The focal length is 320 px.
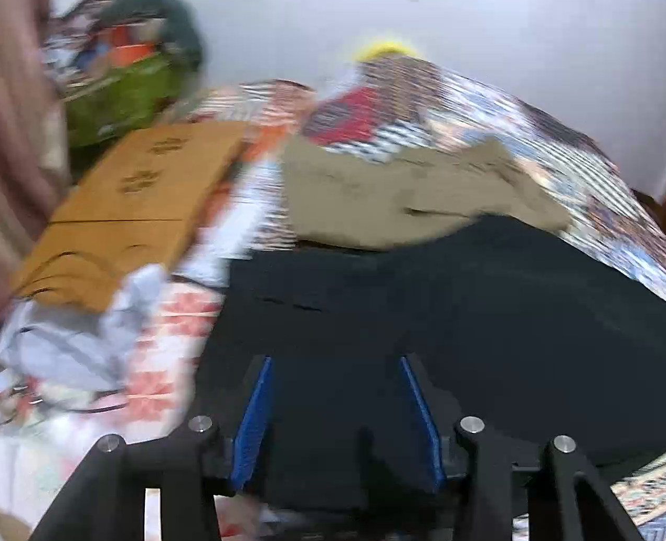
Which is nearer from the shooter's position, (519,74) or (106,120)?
(106,120)

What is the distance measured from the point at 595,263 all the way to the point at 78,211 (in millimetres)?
771

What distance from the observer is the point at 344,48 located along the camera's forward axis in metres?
1.216

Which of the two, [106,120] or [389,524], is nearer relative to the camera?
[389,524]

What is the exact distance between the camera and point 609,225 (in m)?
0.350

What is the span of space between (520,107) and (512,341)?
2.285ft

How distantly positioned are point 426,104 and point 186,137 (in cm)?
50.6

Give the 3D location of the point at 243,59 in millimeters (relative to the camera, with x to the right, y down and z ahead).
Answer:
(-427, -1011, 1259)

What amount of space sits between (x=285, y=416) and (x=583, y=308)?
23.9 centimetres

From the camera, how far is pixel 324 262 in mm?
259

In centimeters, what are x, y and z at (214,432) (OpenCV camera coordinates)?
(-3.1, 4.2, 7.3)

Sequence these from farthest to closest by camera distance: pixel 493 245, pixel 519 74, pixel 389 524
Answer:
1. pixel 519 74
2. pixel 493 245
3. pixel 389 524

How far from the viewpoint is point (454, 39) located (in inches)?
43.96

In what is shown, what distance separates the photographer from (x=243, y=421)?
0.263 feet

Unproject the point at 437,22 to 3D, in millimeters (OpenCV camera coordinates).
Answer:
(460, -1110, 1070)

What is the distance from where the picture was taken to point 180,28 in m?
1.017

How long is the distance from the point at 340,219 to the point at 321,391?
0.627ft

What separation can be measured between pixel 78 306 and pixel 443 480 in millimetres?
460

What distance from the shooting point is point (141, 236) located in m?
0.412

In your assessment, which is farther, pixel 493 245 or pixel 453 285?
pixel 493 245

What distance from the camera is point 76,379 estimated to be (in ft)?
1.156

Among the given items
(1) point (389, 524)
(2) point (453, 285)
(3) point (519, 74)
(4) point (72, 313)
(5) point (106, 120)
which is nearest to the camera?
(1) point (389, 524)

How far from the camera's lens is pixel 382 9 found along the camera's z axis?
41.61 inches
